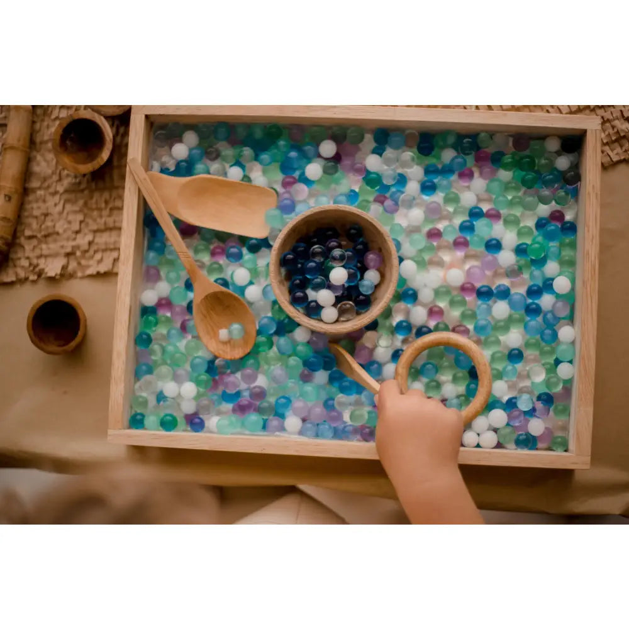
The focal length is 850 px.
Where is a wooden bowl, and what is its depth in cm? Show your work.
Location: (341, 224)
Endpoints: (285, 226), (388, 302)
Apparent size = √((388 - 285)² + (302 - 226)²) = 128 px
Physical size ≈ 9.3 cm
Distance = focal length × physical size / apparent size = 850 × 9.3 / 128 = 61.8 cm
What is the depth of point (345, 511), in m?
0.66
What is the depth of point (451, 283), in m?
0.64
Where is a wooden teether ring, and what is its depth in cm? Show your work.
Location: (460, 346)
Endpoints: (409, 346), (490, 387)
Apparent size = √((490 - 409)² + (387 - 346)²) = 91 px
Physical size ≈ 6.6 cm
Distance = focal length × physical size / apparent size = 850 × 6.6 / 91 = 61.6 cm
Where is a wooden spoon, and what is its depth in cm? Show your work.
Location: (205, 291)
Endpoints: (130, 159), (243, 355)
Apparent size = √((243 - 130)² + (355 - 159)²) = 226 px
Physical size ≈ 17.1 cm
Distance = focal length × physical size / apparent size = 850 × 17.1 / 226 = 64.3 cm
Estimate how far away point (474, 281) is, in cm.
64.5
